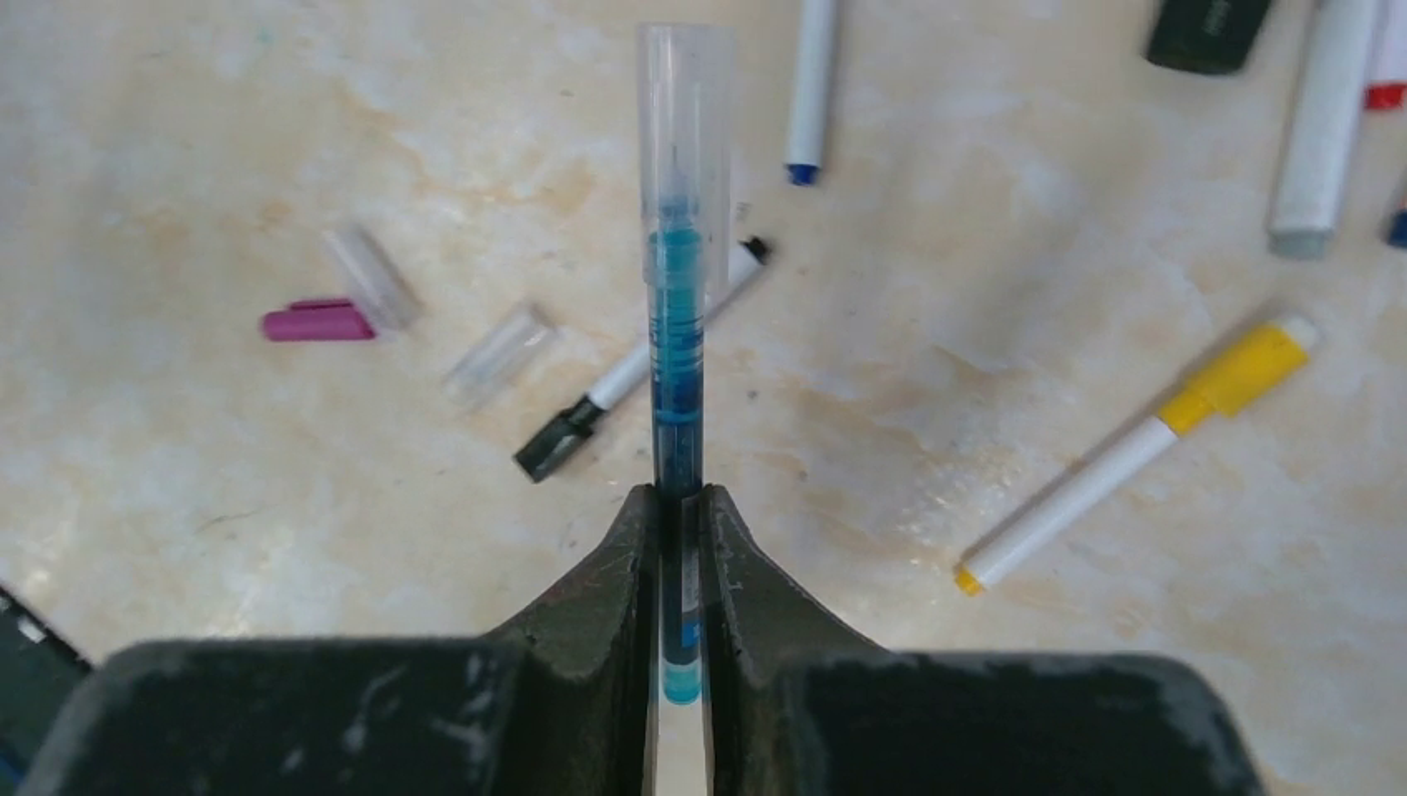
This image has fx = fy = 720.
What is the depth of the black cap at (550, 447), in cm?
23.7
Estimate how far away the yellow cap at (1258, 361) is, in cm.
18.1
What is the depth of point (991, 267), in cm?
20.6
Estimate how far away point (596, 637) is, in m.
0.07
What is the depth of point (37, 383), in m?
0.29
